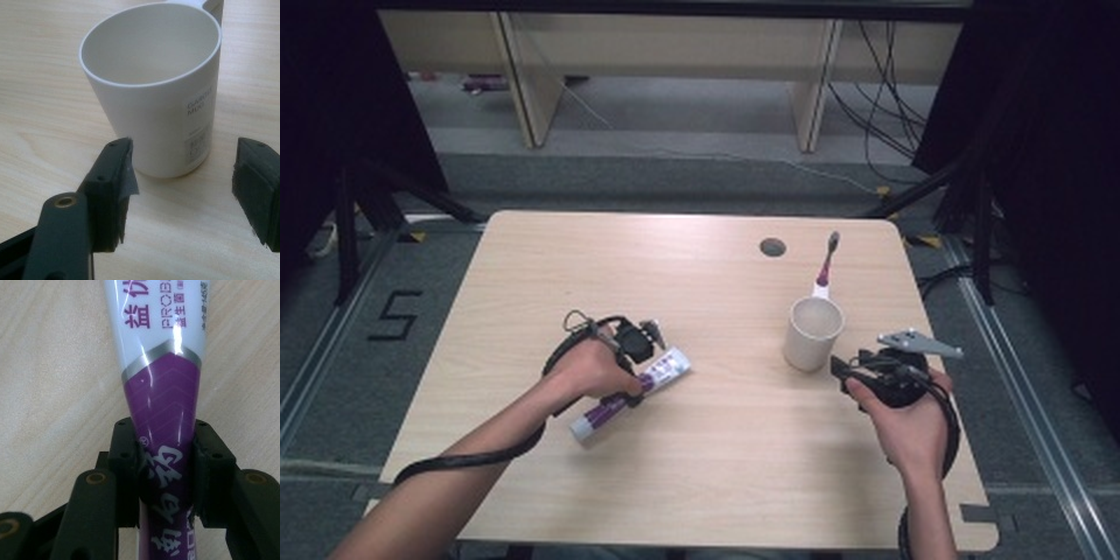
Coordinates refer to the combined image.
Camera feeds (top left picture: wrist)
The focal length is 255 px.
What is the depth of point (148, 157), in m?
0.166
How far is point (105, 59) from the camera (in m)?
0.159
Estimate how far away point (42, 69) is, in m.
0.302
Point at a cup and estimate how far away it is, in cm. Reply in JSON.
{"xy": [158, 99], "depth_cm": 12.2}
